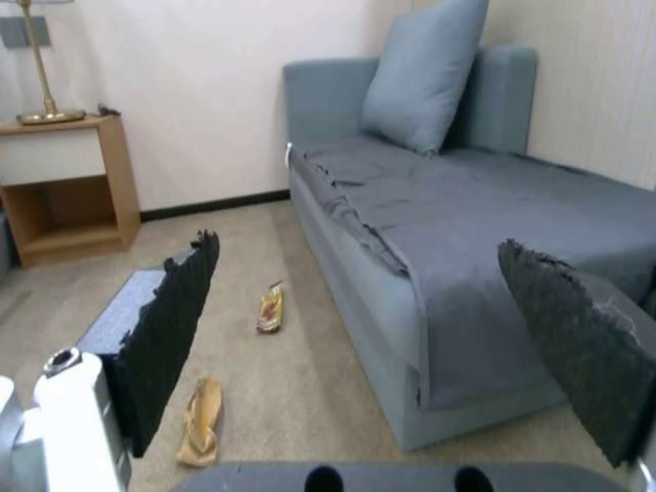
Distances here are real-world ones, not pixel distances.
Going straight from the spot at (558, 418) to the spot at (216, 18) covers one hundred eighty-one centimetres.
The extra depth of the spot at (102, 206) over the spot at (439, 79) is forty-four centimetres.
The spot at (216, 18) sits one hundred sixty-four centimetres from the camera.
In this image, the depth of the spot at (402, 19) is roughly one hundred fifty-two centimetres.
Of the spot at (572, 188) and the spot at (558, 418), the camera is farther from the spot at (572, 188).
